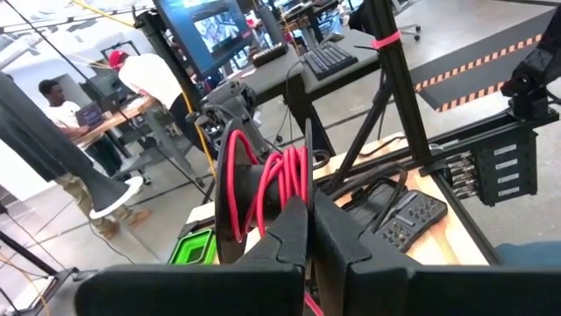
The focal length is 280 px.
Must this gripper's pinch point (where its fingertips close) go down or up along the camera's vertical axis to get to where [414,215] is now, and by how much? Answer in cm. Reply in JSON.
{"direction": "down", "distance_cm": 9.0}

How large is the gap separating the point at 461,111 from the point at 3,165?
5878 millimetres

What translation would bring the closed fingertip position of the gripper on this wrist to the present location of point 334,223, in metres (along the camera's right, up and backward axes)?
(0.004, 0.002, 0.030)

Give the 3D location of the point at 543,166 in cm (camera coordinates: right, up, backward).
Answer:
(132.0, -2.9, -142.6)

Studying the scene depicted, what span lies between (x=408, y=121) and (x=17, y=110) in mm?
1973

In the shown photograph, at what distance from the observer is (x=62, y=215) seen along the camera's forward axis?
157.36 inches

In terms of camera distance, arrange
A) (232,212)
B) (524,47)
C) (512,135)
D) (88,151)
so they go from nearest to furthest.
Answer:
(232,212), (512,135), (524,47), (88,151)

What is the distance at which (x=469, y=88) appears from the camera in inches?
86.43

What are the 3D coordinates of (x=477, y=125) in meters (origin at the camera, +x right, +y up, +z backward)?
(0.476, 0.087, -0.689)

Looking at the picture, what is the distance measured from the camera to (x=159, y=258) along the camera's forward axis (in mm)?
2217

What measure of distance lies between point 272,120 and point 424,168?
287.1 cm

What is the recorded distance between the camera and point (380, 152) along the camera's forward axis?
31.69 inches

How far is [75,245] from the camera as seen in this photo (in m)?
3.15

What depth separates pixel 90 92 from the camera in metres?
3.44

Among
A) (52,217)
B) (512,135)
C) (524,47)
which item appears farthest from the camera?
(52,217)

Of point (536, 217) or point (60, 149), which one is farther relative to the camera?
point (60, 149)

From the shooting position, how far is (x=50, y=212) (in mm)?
4113

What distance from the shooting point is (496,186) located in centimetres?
69.1

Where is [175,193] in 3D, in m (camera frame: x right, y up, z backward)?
(-1.176, -0.360, -3.112)

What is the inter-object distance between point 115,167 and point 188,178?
1.01 meters

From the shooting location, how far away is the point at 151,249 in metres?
2.38

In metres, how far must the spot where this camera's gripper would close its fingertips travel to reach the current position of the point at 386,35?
0.54

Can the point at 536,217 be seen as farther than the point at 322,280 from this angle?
Yes

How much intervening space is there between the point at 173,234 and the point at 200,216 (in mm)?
1677

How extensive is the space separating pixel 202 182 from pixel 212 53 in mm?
2103

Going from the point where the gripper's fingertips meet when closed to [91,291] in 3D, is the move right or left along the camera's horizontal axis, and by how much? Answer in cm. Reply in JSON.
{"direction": "left", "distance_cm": 3.4}

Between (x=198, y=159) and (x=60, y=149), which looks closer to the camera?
(x=60, y=149)
